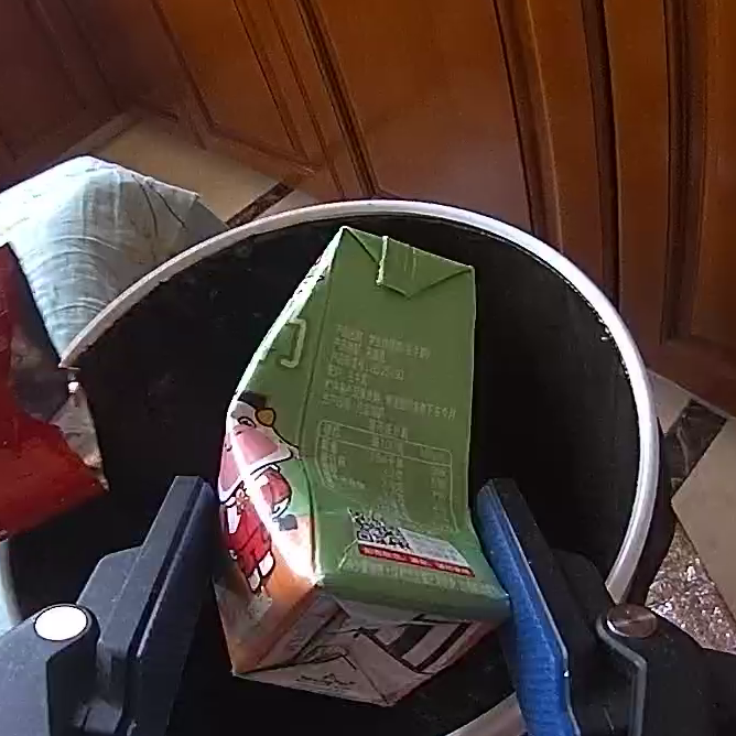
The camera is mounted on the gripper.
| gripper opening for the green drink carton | 4.4 cm. |
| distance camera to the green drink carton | 9.0 cm. |
